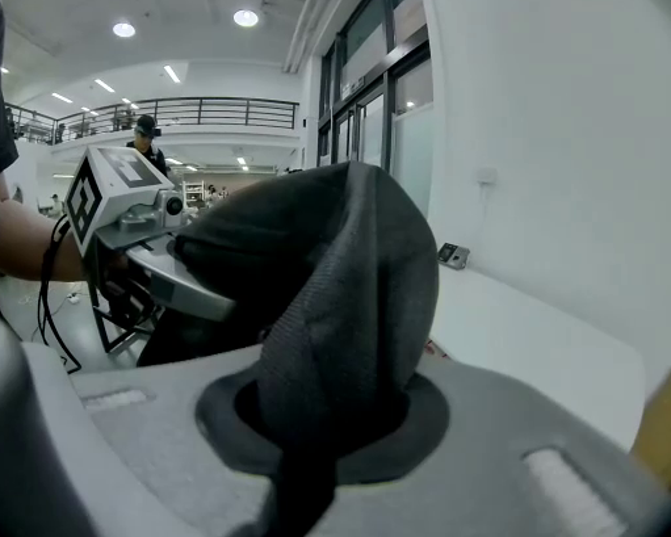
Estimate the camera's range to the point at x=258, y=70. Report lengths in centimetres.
335.9
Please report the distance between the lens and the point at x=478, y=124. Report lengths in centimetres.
79.0
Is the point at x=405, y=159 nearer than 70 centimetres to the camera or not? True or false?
False
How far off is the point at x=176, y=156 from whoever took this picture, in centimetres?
439.0
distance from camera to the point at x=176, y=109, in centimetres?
307.3
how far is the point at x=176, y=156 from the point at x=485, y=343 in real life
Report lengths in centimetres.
745.6
